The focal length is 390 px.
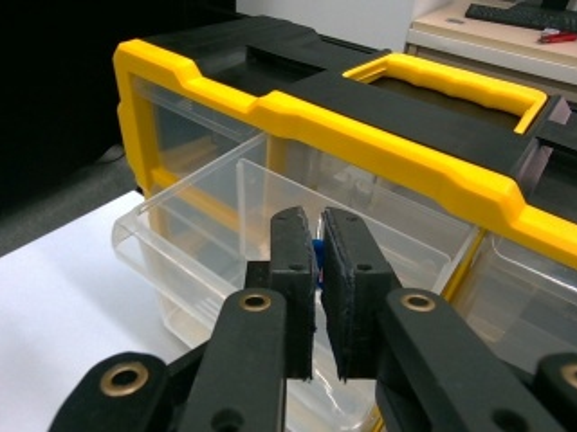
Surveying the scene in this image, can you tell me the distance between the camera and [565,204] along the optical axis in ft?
0.537

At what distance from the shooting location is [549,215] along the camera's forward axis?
0.155m

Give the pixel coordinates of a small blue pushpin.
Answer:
(318, 254)

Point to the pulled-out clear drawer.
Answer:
(197, 243)

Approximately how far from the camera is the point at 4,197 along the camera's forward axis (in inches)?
54.17

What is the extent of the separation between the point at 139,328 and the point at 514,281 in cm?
40.0

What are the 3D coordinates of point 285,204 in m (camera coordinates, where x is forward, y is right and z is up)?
(0.198, -0.001, 0.006)

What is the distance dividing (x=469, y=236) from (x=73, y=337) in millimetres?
436

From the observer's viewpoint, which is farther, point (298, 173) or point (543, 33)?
point (543, 33)

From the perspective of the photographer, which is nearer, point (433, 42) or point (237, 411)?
point (237, 411)

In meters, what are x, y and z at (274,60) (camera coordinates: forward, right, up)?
(0.265, -0.009, 0.106)

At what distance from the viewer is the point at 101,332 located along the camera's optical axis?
0.441 metres

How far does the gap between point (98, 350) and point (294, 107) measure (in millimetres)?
369

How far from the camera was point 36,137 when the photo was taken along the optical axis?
1367 millimetres

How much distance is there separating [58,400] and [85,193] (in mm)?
1402

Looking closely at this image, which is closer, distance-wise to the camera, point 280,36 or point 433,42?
point 280,36

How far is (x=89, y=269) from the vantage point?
51.1 cm

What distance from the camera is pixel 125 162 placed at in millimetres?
1795

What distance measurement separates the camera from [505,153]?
175mm
